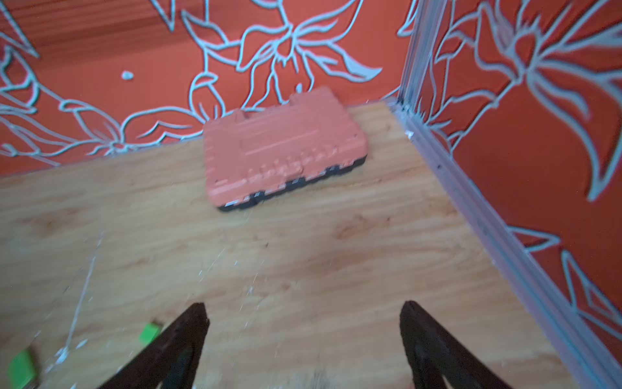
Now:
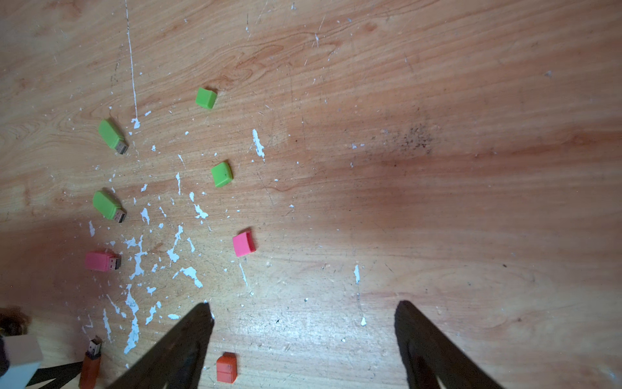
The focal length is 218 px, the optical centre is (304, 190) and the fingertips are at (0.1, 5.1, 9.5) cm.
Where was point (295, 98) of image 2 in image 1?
[229, 339]
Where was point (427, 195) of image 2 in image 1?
out of view
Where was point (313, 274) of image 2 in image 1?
out of view
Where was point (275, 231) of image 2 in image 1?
out of view
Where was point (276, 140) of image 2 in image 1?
[208, 381]
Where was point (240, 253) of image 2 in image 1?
out of view
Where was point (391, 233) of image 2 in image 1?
out of view
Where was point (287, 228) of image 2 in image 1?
out of view
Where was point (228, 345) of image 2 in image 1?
out of view
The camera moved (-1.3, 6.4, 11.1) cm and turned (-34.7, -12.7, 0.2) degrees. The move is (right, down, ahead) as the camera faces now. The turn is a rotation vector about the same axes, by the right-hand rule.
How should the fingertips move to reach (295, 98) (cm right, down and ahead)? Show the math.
Same point in image 1: (229, 339)
Lens distortion: small, but non-square pixels can throw off triangulation
Depth by eye ~ 20.1 cm
Right of the camera ~ -0.9 cm
Down from the camera ~ -7.9 cm
From the fingertips = (right, down, depth) - fingertips = (-0.9, -7.9, 20.1) - (0.1, 5.1, 9.5) = (-1.0, -13.0, 10.6) cm
Would the fingertips close on that exact spot? no
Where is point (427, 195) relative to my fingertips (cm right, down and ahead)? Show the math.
Same point in image 1: out of view, so can't triangulate
Depth by eye ~ 16.1 cm
Right of the camera = (x - centre x) * depth / focal length = (427 - 304) * 16.1 / 218 = 9.1 cm
Down from the camera = (y - centre y) * depth / focal length = (195 - 190) * 16.1 / 218 = 0.4 cm
From the fingertips = (right, down, depth) - fingertips = (9.1, 0.4, 16.1) - (0.1, 5.1, 9.5) = (9.0, -4.7, 6.6) cm
Would the fingertips close on that exact spot? no
